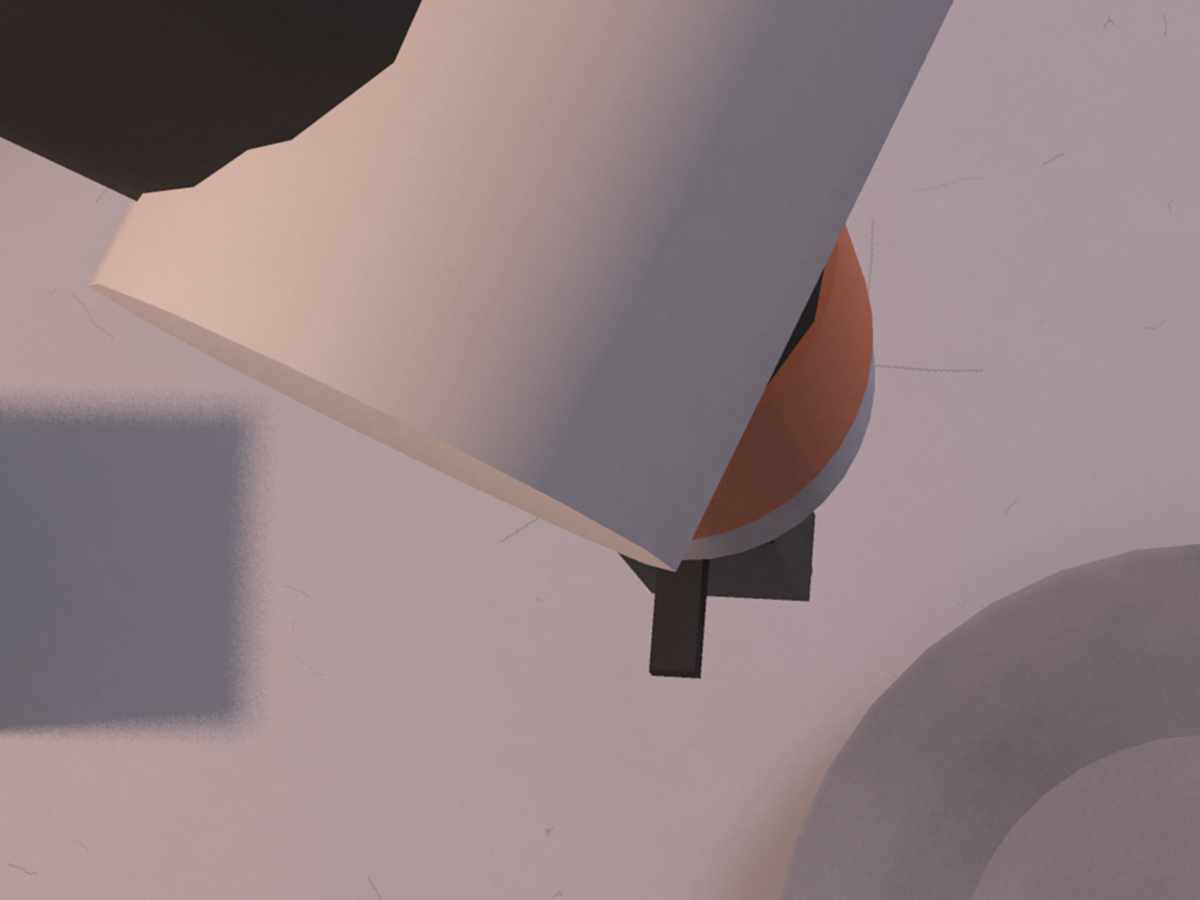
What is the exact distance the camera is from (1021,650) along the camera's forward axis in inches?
38.40

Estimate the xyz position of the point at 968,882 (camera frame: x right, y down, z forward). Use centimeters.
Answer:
(9.4, 11.0, 98.4)

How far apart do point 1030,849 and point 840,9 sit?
504mm

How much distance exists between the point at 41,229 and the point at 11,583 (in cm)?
9.2

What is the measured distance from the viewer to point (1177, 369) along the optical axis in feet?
3.274

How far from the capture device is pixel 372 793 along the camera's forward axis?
0.990 metres

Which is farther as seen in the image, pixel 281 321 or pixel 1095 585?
pixel 1095 585

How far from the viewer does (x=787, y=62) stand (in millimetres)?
510

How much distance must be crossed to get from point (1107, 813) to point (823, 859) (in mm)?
76

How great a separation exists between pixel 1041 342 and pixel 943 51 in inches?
3.15

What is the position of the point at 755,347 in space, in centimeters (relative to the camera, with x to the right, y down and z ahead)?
(2.1, -1.4, 52.6)

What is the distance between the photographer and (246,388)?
99.8 cm

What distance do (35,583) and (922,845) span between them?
0.779 ft

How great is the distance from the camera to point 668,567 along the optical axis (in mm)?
537

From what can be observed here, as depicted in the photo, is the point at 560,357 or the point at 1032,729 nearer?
the point at 560,357

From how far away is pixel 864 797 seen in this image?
972 mm

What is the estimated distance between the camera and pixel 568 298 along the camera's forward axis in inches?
19.73

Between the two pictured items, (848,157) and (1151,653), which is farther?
(1151,653)

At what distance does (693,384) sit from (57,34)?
96 mm

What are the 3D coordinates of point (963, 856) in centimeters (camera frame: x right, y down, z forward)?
(9.3, 10.4, 98.3)

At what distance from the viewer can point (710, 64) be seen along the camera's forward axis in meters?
0.505
